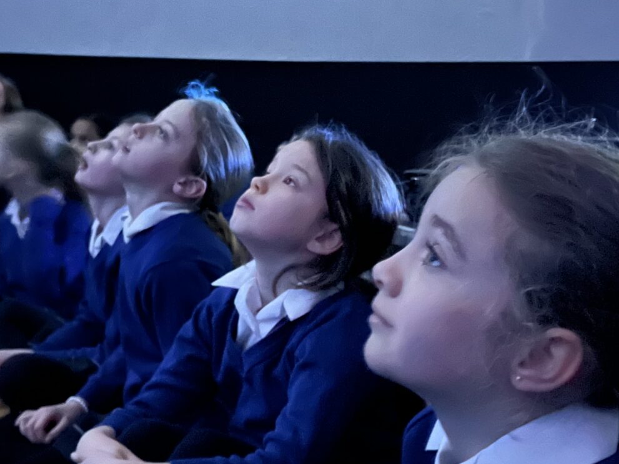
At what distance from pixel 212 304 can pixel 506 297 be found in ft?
2.42

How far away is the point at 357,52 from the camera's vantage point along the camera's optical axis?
360 cm

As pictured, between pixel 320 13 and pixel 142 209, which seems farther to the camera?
pixel 320 13

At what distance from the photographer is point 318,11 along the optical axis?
3.63 meters

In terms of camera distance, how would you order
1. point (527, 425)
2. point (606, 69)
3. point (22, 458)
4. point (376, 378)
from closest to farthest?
point (527, 425)
point (376, 378)
point (22, 458)
point (606, 69)

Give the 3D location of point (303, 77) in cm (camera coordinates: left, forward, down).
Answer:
(2, 367, -62)

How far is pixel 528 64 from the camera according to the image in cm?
340

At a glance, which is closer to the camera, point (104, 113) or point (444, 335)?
point (444, 335)

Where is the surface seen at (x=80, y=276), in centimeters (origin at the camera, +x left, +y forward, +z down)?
(68, 271, 13)

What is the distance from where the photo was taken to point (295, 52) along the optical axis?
3.67 m

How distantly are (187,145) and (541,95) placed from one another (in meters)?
2.02

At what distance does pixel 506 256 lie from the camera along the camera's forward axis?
0.80 metres

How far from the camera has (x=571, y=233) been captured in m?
0.79

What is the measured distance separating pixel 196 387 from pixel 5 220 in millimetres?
1644

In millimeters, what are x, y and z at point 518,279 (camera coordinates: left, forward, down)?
(-177, 798, 40)

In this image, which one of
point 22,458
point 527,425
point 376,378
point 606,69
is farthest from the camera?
point 606,69

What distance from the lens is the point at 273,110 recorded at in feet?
12.2

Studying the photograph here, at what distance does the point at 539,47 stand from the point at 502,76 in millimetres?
166

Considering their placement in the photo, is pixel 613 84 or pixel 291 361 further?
pixel 613 84

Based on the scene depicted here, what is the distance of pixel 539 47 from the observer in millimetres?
3377

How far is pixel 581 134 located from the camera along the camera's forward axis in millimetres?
1039

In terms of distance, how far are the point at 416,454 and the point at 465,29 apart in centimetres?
278

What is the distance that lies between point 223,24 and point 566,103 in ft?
4.53
